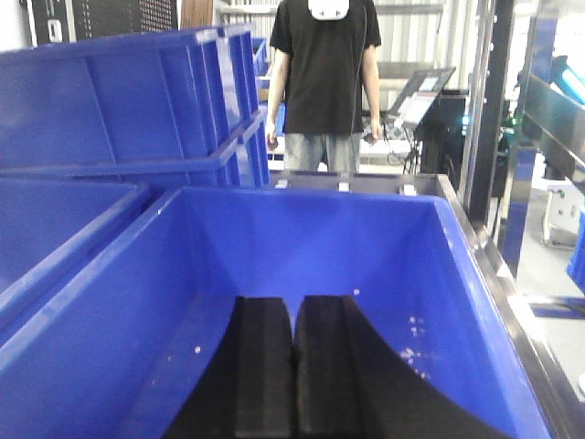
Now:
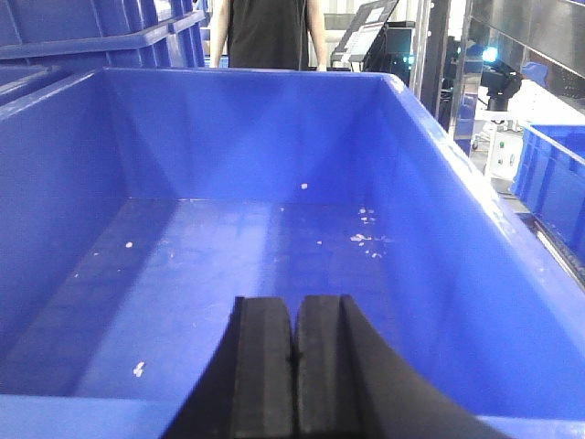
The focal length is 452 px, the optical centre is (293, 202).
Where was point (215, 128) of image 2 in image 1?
[276, 239]
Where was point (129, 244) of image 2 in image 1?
[197, 349]
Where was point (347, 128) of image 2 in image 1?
[399, 245]
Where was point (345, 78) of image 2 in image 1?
[397, 202]
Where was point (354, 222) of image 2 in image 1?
[404, 333]
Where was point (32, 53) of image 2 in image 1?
[124, 171]
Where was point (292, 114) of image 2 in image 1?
[347, 231]
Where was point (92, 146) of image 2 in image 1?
[171, 260]
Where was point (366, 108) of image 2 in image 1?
[417, 229]
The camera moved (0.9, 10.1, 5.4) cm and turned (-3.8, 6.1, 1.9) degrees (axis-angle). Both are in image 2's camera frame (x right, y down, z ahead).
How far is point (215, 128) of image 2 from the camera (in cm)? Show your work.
Match in image 1: (276, 239)
Lens distortion: small
Corrected for the turn = (276, 239) rotated by (3.8, -6.1, -1.9) degrees = (228, 210)
Shift in y = 210 − 128 = 82 px
Pixels from centre = 210 − 202 = 8 px
Depth = (focal length × move down − pixels from centre × move ahead) / shift = (452 × 10.1 − 8 × 5.4) / 82 = (4565.2 − 43.2) / 82 = 4522 / 82 = 55.1 cm
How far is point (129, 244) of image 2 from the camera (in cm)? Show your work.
Match in image 1: (197, 349)
Lens distortion: small
Corrected for the turn = (197, 349) rotated by (3.8, -6.1, -1.9) degrees = (152, 324)
Shift in y = 324 − 244 = 80 px
Pixels from centre = 324 − 202 = 122 px
Depth = (focal length × move down − pixels from centre × move ahead) / shift = (452 × 10.1 − 122 × 5.4) / 80 = (4565.2 − 658.8) / 80 = 3906.4 / 80 = 48.8 cm
